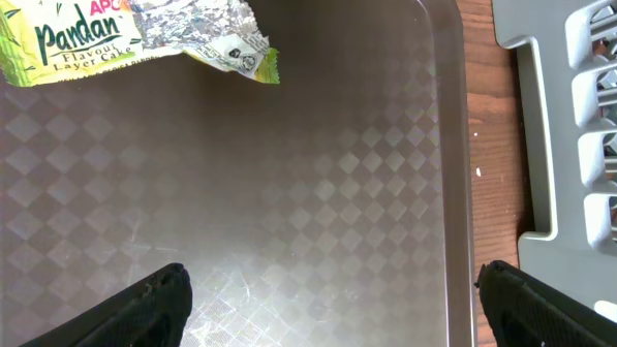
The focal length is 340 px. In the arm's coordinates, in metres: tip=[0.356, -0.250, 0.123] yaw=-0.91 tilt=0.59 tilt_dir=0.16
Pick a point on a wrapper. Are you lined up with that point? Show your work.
Wrapper: at (88, 25)
Going straight down, the gripper lands at: (270, 223)
Offset right in the image ~ -0.104 m
Offset up in the image ~ 0.112 m
Image right, in the arm's axes = (cos(yaw), sin(yaw)) = (cos(-0.91), sin(-0.91)) = (0.614, -0.790)
Image up, in the arm's axes = (-sin(yaw), cos(yaw)) = (0.790, 0.614)
Move = offset right * image right + offset up * image up = -0.104 * (0.614, -0.790) + 0.112 * (0.790, 0.614) = (0.025, 0.151) m
Goal = tip + move = (0.356, -0.250) + (0.025, 0.151) = (0.381, -0.099) m
Distance to move = sqrt(0.025**2 + 0.151**2) = 0.153 m
Lined up (within 0.02 m)? 0.153 >= 0.02, so no
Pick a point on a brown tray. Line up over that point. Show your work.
Brown tray: at (287, 186)
Going straight down, the gripper lands at: (270, 223)
Offset right in the image ~ 0.011 m
Offset up in the image ~ 0.023 m
Image right, in the arm's axes = (cos(yaw), sin(yaw)) = (cos(-0.91), sin(-0.91)) = (0.614, -0.790)
Image up, in the arm's axes = (-sin(yaw), cos(yaw)) = (0.790, 0.614)
Move = offset right * image right + offset up * image up = 0.011 * (0.614, -0.790) + 0.023 * (0.790, 0.614) = (0.025, 0.005) m
Goal = tip + move = (0.356, -0.250) + (0.025, 0.005) = (0.381, -0.245) m
Distance to move = sqrt(0.025**2 + 0.005**2) = 0.025 m
Lined up before moving (within 0.02 m)? 0.025 >= 0.02, so no
